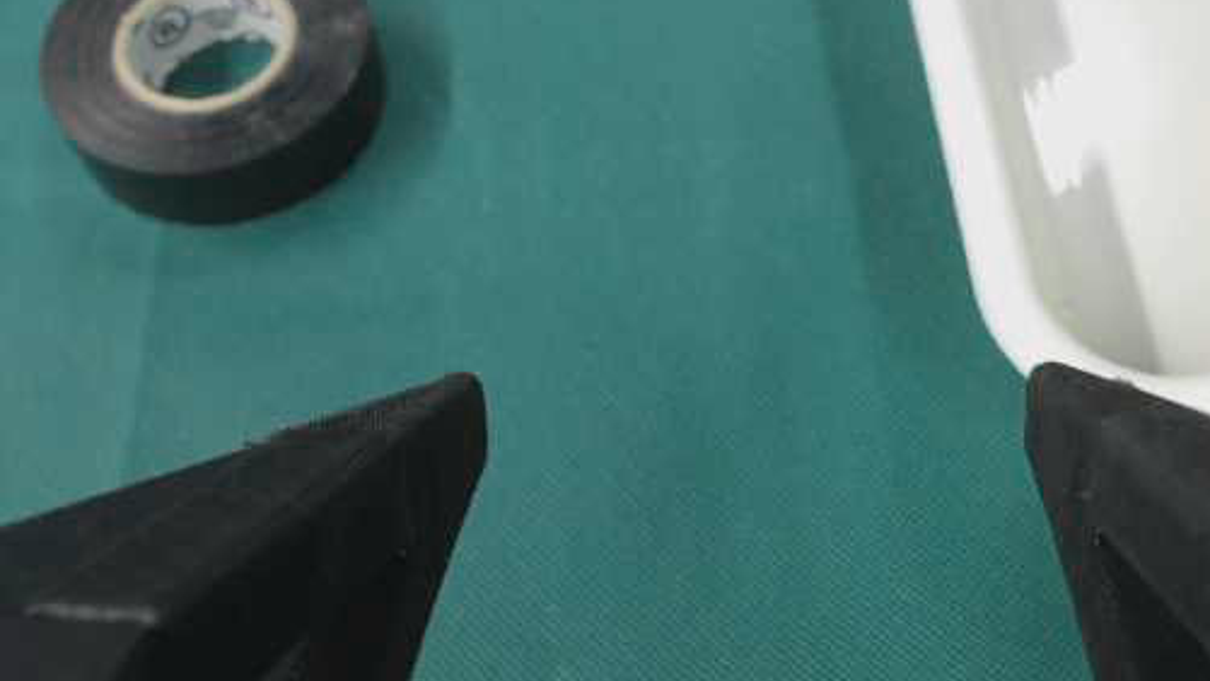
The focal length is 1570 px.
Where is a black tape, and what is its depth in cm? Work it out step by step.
Pixel: (233, 163)
Edge pixels: (63, 129), (368, 14)
Span in the image = √((368 − 63)² + (129 − 14)²) = 326 px
Actual span ≈ 6.3 cm
Distance = focal length × actual span / span in the image = 1570 × 6.3 / 326 = 30.3 cm
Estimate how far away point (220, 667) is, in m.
0.10
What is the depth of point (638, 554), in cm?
28.4
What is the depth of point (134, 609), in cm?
9.1
